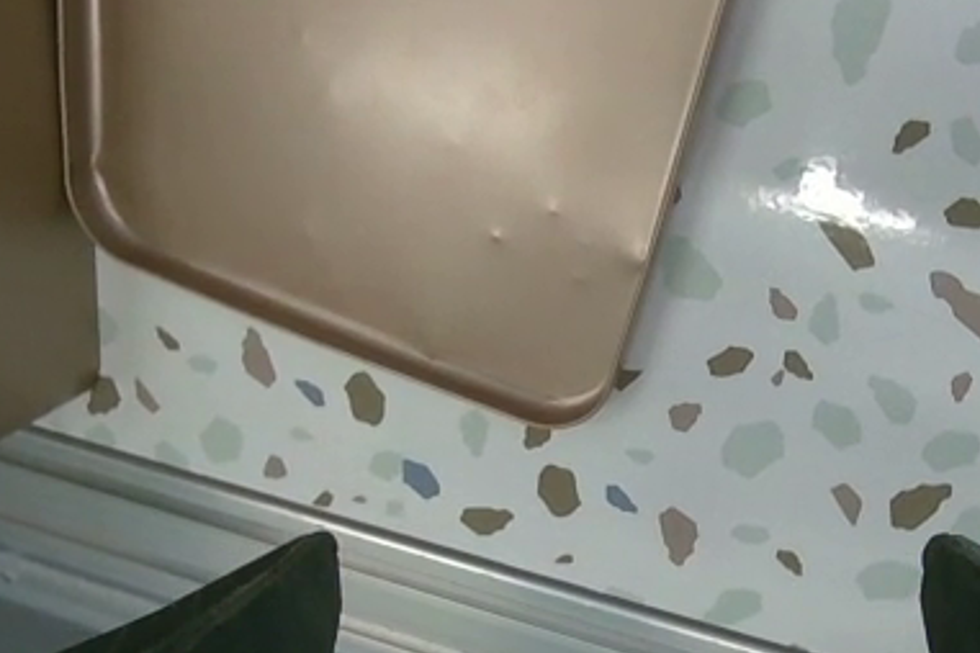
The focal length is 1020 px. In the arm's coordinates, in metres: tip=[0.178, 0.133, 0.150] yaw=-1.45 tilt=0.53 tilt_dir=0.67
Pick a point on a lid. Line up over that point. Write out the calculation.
Lid: at (384, 62)
Going straight down, the gripper lands at: (791, 293)
Error right in the picture ≈ -0.114 m
Error up in the picture ≈ 0.058 m
Picture right, in the arm's axes = (cos(yaw), sin(yaw)) = (cos(-1.45), sin(-1.45)) = (0.121, -0.993)
Picture up, in the arm's axes = (-sin(yaw), cos(yaw)) = (0.993, 0.121)
Move = error right × picture right + error up × picture up = -0.114 × (0.121, -0.993) + 0.058 × (0.993, 0.121) = (0.044, 0.120) m
Target = tip + move = (0.178, 0.133) + (0.044, 0.120) = (0.222, 0.253) m
Distance to move = √(0.044² + 0.120²) = 0.128 m
Lined up before moving (within 0.02 m)? 0.128 ≥ 0.02, so no
